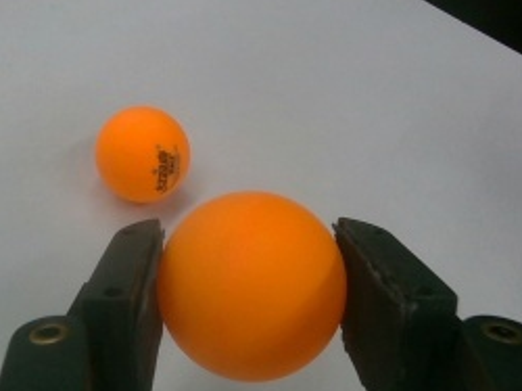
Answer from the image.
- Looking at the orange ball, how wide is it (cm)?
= 3.4
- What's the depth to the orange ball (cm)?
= 7.1
